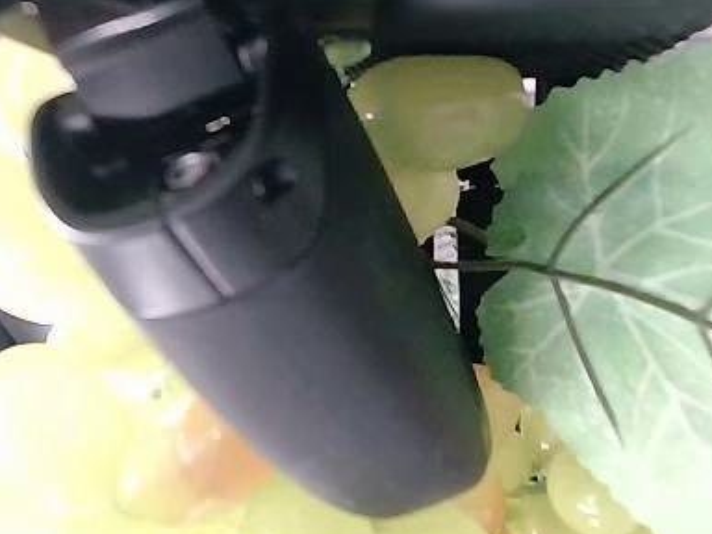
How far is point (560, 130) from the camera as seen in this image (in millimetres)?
88

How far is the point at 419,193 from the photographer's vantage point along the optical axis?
85 mm

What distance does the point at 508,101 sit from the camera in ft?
0.257

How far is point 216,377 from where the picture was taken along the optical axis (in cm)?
7.1

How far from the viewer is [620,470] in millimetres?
101

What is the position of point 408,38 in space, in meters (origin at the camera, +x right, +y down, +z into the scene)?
(0.007, -0.029, 0.068)

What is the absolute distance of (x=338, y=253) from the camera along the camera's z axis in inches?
2.52

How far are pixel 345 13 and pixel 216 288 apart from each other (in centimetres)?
3.3

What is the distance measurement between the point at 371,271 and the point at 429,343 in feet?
0.055

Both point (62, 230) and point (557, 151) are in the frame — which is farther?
point (557, 151)

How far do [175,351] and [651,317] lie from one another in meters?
0.074

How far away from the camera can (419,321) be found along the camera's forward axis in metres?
0.076

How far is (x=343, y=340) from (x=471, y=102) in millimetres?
38

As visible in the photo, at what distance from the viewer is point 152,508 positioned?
0.278 feet

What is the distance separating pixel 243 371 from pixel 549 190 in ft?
0.188

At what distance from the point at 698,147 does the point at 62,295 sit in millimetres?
101

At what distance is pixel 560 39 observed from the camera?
6.4cm

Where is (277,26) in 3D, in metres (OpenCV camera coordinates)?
(-0.008, -0.024, 0.057)

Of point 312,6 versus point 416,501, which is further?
point 416,501

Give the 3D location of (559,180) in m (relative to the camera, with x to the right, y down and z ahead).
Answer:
(0.034, -0.015, 0.090)

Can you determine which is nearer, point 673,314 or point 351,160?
point 351,160
